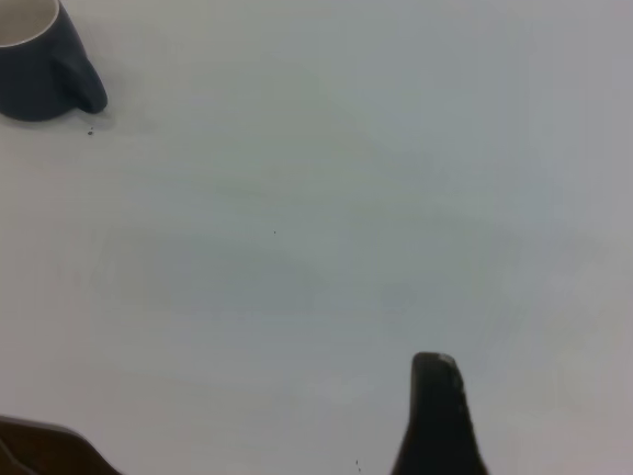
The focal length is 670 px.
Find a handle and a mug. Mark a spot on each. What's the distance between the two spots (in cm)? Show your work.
Handle: at (81, 82), depth ~ 55.0 cm
Mug: at (37, 71), depth ~ 53.1 cm
Difference across the image ~ 2.8 cm
Depth difference = 55.0 - 53.1 = 1.9 cm
Total distance = sqrt(difference across the image**2 + depth difference**2) = sqrt(2.8**2 + 1.9**2) = 3.4 cm
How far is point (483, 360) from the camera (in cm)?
49.2
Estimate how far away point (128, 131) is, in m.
0.58
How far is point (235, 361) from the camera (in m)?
0.48
